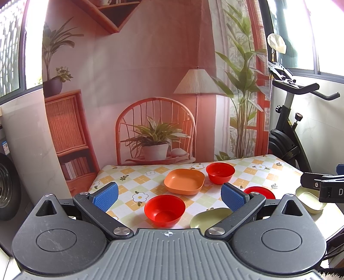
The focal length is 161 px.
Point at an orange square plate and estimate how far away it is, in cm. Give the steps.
Location: (184, 180)
Opposite edges: (164, 179), (203, 184)
Size in the image = sqrt((203 - 164)^2 + (184 - 179)^2) = 39 px
Real size ≈ 15.1 cm
Depth = focal length * real size / size in the image = 161 * 15.1 / 39 = 62.3 cm
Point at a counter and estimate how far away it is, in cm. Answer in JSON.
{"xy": [243, 183], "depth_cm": 58.4}
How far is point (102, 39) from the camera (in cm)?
56.3
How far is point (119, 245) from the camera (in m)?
0.049
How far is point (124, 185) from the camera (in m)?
0.631
